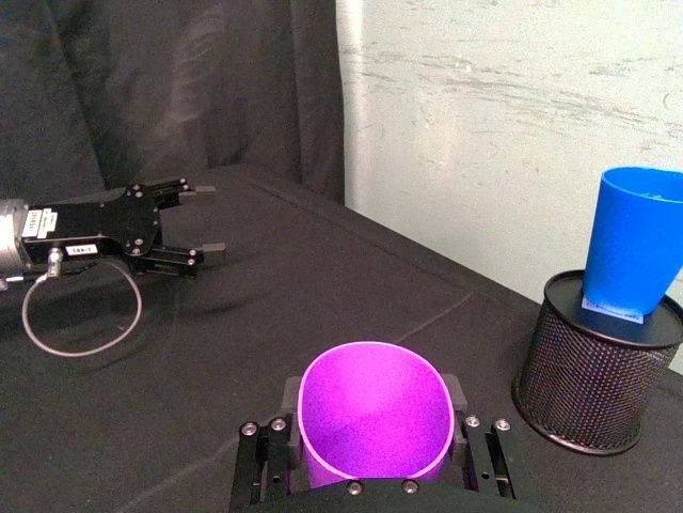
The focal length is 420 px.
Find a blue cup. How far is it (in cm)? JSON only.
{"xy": [634, 262], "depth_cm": 24.7}
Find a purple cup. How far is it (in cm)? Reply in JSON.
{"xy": [376, 406], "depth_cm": 16.9}
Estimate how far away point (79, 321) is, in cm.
41.3
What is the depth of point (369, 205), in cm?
107.1
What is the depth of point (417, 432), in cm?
16.3
